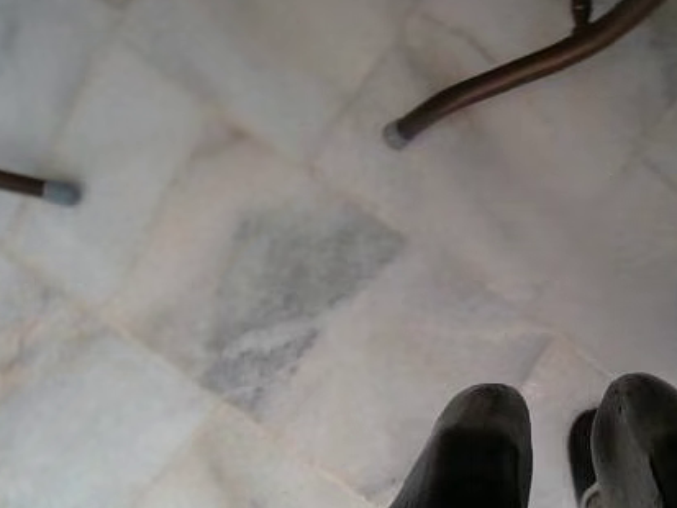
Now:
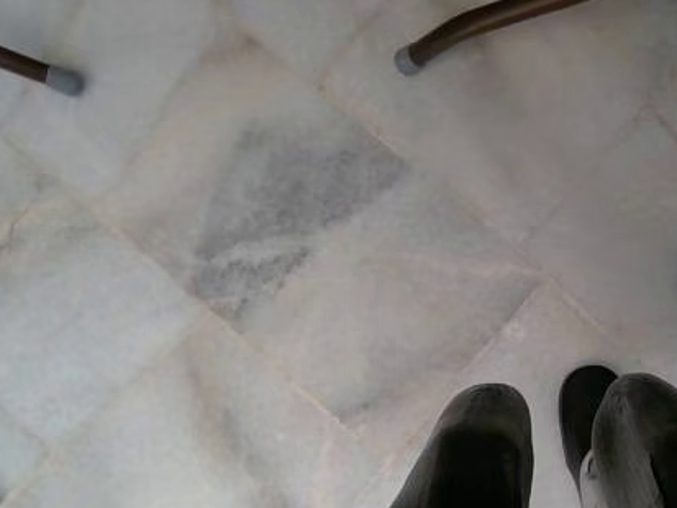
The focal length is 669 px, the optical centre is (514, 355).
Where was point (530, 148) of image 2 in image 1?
[526, 208]
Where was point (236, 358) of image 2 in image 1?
[257, 447]
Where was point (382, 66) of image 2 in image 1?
[371, 143]
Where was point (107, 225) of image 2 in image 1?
[115, 329]
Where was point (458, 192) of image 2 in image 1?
[459, 259]
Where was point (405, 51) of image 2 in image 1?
[393, 127]
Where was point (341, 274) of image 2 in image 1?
[353, 352]
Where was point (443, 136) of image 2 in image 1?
[438, 206]
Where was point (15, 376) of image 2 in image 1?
[38, 489]
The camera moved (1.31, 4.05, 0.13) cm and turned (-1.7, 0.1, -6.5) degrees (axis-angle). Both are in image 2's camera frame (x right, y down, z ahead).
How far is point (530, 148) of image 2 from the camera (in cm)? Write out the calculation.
Same point in image 1: (526, 208)
Lens distortion: small
With the camera's turn undone = (526, 208) rotated by (1.7, -0.1, 6.5) degrees = (543, 189)
Shift in y = 189 - 148 = 41 px
Pixels from centre = 189 - 355 = -166 px
Depth = (focal length * move down - pixels from centre * move ahead) / shift = (669 * 4.05 - (-166) * 0.13) / 41 = (2709.45 - (-21.58)) / 41 = 2731.03 / 41 = 66.6 cm
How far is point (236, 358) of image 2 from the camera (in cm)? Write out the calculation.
Same point in image 1: (257, 447)
Lens distortion: small
With the camera's turn undone = (257, 447) rotated by (1.7, -0.1, 6.5) degrees = (249, 397)
Shift in y = 397 - 358 = 39 px
Pixels from centre = 397 - 355 = 42 px
Depth = (focal length * move down - pixels from centre * move ahead) / shift = (669 * 4.05 - 42 * 0.13) / 39 = (2709.45 - 5.46) / 39 = 2703.99 / 39 = 69.3 cm
